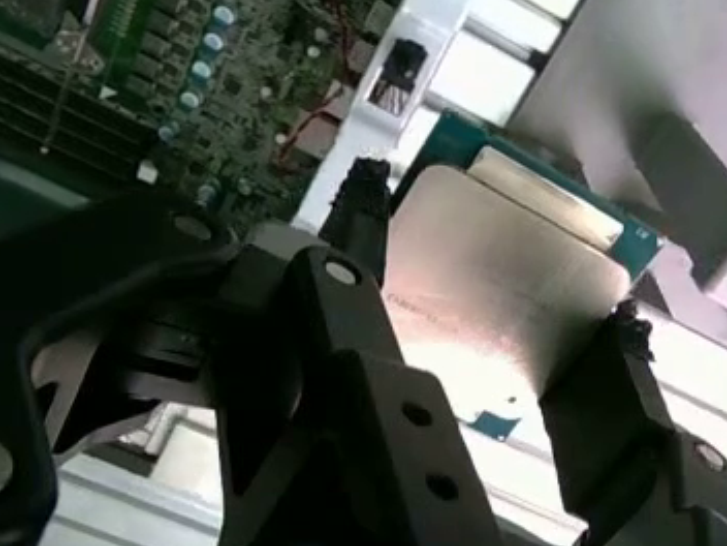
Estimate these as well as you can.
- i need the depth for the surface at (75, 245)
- The surface at (75, 245) sits 3.7 inches from the camera.
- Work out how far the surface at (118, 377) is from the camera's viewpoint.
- Judging by eye, the surface at (118, 377) is 4.0 inches from the camera.
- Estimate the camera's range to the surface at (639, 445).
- The surface at (639, 445) is at a depth of 4.9 inches.
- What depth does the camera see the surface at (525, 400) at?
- The distance from the camera to the surface at (525, 400) is 6.1 inches.
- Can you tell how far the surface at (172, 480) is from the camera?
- The surface at (172, 480) has a depth from the camera of 11.6 inches.
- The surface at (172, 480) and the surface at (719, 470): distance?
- distance from the surface at (172, 480) to the surface at (719, 470) is roughly 8.7 inches
